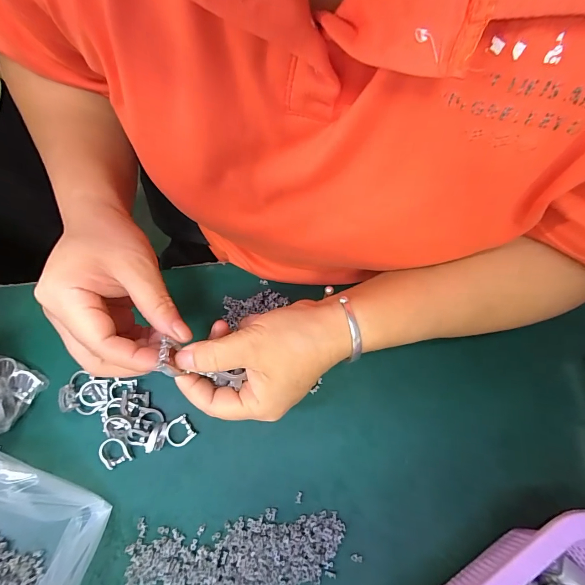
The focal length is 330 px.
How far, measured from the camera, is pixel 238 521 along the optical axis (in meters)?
0.246

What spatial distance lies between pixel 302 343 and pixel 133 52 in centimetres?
16.3

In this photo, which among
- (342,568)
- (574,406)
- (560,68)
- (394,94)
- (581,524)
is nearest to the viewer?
(560,68)

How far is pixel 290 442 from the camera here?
26.7cm

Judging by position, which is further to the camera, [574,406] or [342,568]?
[574,406]

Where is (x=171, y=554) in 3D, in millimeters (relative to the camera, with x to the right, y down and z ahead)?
(-95, 208, 237)

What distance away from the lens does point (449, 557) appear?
0.753 feet

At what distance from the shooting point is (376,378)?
28.3 cm

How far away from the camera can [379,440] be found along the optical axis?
10.47 inches

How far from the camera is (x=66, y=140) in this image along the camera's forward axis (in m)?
0.242

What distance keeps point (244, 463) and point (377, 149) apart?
0.251 metres

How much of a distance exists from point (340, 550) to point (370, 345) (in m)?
0.171

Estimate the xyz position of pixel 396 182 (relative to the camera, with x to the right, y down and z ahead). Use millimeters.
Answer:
(56, -57, 182)

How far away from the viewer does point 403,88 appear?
14.9 cm

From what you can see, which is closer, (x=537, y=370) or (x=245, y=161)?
(x=245, y=161)

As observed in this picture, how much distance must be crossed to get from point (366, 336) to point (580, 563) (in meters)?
0.210

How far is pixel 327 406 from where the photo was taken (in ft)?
0.901

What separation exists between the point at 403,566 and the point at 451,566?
36 mm

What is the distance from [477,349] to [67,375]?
37.8 centimetres

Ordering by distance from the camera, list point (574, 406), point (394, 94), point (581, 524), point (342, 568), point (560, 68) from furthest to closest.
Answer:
point (574, 406), point (342, 568), point (581, 524), point (394, 94), point (560, 68)

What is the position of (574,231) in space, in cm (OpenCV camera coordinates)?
(16.1, -3.3, 18.9)

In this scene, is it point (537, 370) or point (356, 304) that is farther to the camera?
point (537, 370)

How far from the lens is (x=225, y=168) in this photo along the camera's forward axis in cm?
20.2
